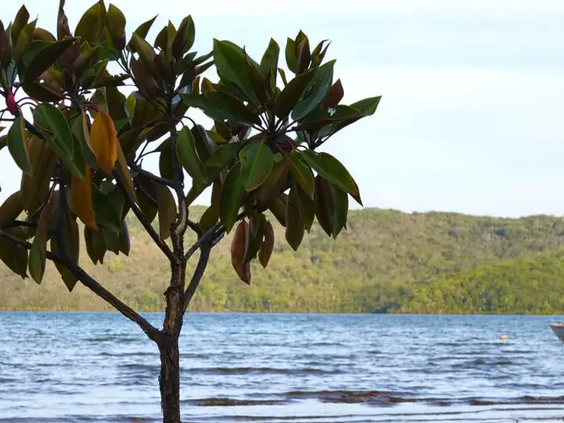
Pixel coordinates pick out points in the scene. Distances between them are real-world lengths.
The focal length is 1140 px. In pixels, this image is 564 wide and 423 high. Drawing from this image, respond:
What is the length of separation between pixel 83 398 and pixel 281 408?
5621mm

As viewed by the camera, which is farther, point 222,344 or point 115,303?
point 222,344

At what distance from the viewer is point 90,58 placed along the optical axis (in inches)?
138

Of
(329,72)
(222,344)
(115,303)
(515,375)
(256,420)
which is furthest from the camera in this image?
(222,344)

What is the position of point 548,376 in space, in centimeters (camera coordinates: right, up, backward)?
(947, -587, -3994)

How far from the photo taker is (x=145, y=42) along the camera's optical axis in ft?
12.3

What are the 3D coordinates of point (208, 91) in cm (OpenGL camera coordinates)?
(-24, 39, -373)

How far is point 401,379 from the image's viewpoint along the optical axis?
38.3 metres

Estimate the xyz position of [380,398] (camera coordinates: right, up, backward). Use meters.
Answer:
(2.61, -4.94, -29.68)

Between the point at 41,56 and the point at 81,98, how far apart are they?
29 cm

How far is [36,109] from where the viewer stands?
3212 millimetres

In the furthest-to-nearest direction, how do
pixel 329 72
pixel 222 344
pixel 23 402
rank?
pixel 222 344, pixel 23 402, pixel 329 72

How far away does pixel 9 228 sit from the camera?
13.4 feet

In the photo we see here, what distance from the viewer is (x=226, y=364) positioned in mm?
46558

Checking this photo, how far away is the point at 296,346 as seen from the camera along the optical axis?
67.8 meters

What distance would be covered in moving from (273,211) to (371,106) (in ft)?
1.63

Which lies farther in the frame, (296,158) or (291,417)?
(291,417)

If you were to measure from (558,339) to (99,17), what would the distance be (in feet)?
253

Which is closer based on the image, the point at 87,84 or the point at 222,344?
the point at 87,84

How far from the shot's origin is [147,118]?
156 inches

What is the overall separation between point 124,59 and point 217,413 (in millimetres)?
21956

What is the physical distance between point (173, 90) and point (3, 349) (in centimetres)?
6152

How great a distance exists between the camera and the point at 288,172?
351cm
